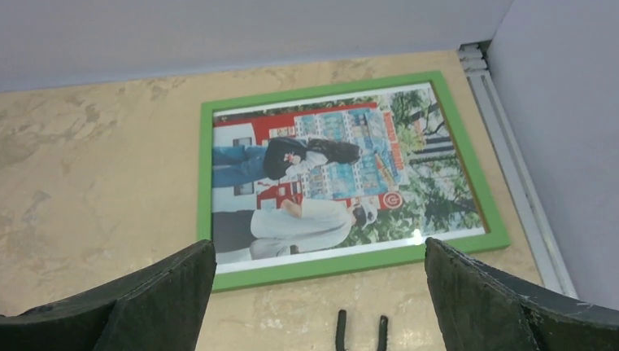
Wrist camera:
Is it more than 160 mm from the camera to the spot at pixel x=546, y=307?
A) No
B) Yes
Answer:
A
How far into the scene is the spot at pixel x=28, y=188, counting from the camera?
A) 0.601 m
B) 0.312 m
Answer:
A
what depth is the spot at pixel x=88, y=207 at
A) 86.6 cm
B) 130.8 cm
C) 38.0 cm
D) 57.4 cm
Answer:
D
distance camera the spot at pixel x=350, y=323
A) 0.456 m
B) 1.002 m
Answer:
A
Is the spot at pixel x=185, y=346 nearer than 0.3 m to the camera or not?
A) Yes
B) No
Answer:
A
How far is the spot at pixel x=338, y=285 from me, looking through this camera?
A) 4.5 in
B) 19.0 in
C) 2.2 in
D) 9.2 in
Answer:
B
